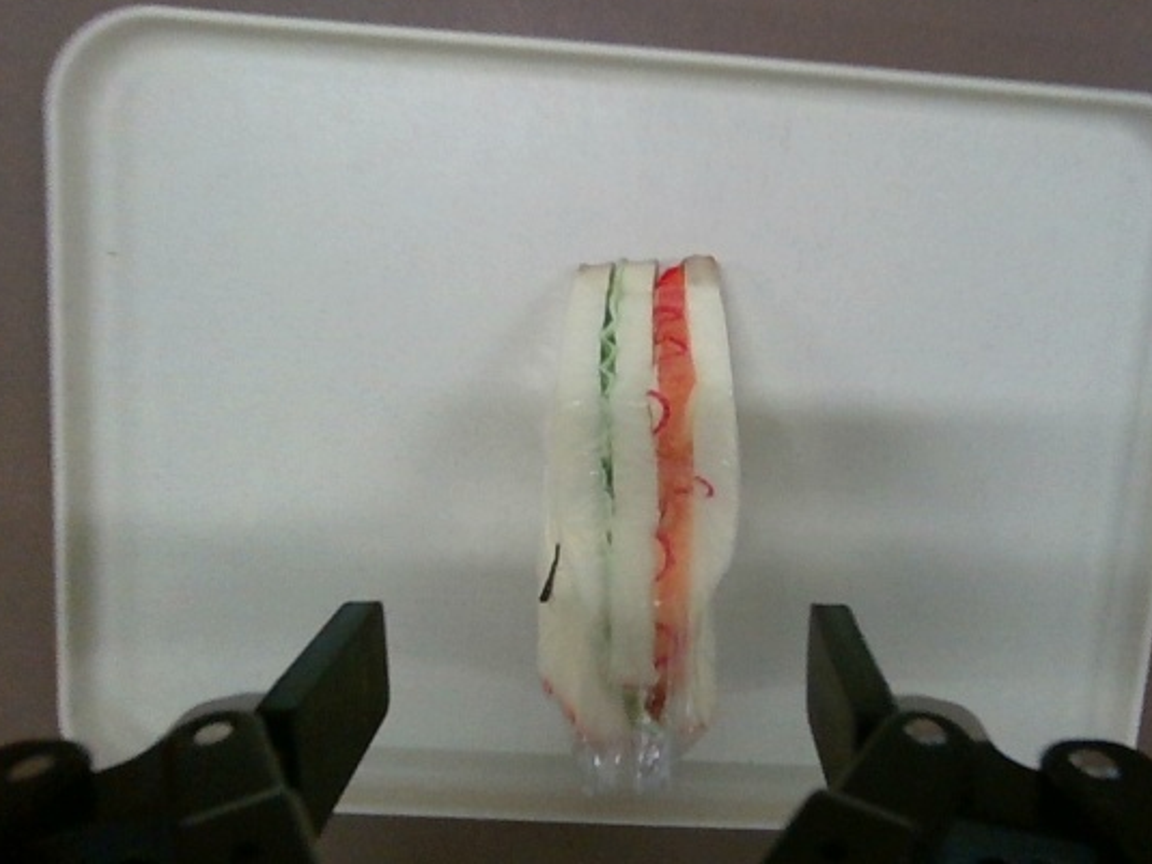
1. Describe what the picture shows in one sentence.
A sandwich in clear plastic wrap lies on a white tray, with two dark gripper fingers at the bottom of the view.
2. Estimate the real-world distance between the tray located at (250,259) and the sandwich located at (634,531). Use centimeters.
16
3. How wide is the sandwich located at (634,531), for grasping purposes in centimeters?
5
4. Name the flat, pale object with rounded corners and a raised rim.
A white tray
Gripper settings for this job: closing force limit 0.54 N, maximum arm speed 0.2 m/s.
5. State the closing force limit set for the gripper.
The closing force limit is 0.54 N.
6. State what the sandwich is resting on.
The sandwich is resting on the white tray.
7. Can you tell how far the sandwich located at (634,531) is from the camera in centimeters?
21
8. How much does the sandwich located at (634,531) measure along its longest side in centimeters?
15
